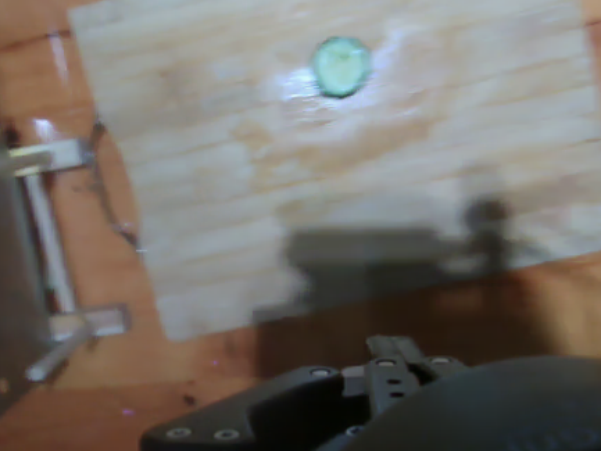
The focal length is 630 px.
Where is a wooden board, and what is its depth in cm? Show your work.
Position in the image: (325, 203)
Edge pixels: (128, 169), (591, 70)
Size in pixels = sqrt((591 - 128)^2 + (169 - 70)^2) = 473 px
Actual size ≈ 32.0 cm
Distance = focal length * actual size / size in pixels = 630 * 32.0 / 473 = 42.6 cm
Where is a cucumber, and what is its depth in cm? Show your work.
Position in the image: (340, 60)
Edge pixels: (341, 38), (341, 97)
Size in pixels = 97 - 38 = 59 px
Actual size ≈ 3.8 cm
Distance = focal length * actual size / size in pixels = 630 * 3.8 / 59 = 40.6 cm
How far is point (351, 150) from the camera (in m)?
0.43
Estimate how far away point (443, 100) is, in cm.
42.5
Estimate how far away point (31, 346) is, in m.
0.43
